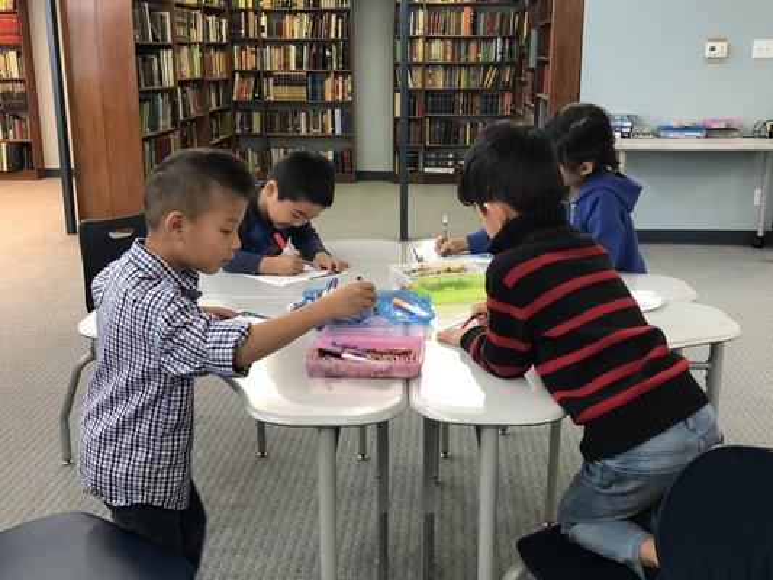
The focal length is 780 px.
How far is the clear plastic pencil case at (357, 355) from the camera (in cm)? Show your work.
Edges: (307, 351), (424, 353)
Real size ≈ 22.5 cm
Size in pixels = √((424 - 307)² + (353 - 351)²) = 117 px
Distance = focal length · real size / size in pixels = 780 · 22.5 / 117 = 150.0 cm
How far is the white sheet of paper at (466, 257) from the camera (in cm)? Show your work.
Edges: (411, 254), (489, 262)
Real size ≈ 24.2 cm
Size in pixels = √((489 - 411)² + (262 - 254)²) = 78 px
Distance = focal length · real size / size in pixels = 780 · 24.2 / 78 = 242.0 cm
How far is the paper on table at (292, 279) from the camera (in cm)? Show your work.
Edges: (239, 275), (334, 273)
Real size ≈ 27.0 cm
Size in pixels = √((334 - 239)² + (275 - 273)²) = 95 px
Distance = focal length · real size / size in pixels = 780 · 27.0 / 95 = 221.7 cm
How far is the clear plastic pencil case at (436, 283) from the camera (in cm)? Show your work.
Edges: (388, 284), (485, 280)
Real size ≈ 25.5 cm
Size in pixels = √((485 - 388)² + (284 - 280)²) = 97 px
Distance = focal length · real size / size in pixels = 780 · 25.5 / 97 = 205.1 cm
